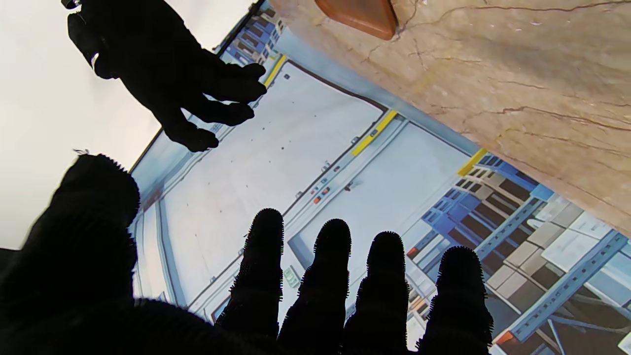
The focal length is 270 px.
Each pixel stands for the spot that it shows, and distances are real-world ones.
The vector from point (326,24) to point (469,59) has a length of 40.9 centimetres.
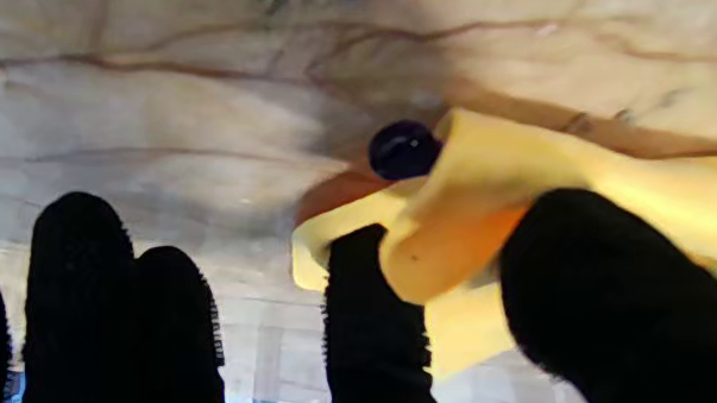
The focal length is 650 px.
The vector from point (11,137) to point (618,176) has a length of 10.3 centimetres.
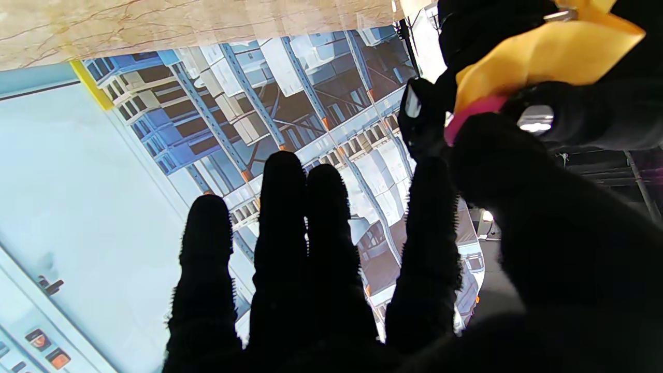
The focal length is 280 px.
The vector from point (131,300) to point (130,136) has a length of 21.3 centimetres.
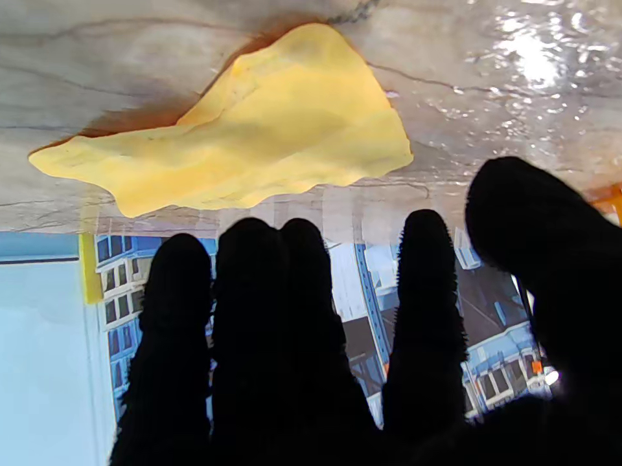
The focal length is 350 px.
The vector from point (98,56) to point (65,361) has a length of 28.6 centimetres.
